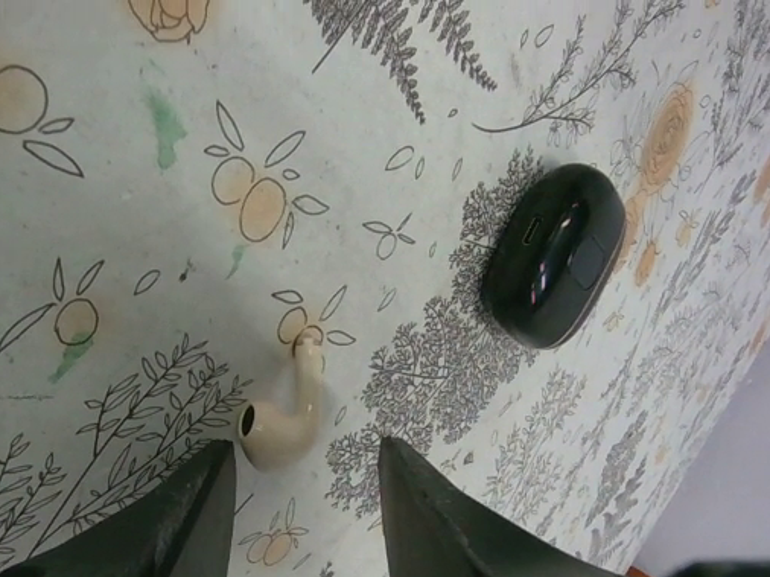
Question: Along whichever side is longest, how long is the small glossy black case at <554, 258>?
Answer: 52 millimetres

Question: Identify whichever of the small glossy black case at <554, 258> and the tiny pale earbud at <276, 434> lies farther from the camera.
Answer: the small glossy black case

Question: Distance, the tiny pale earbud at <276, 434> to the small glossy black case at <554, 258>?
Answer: 94 millimetres

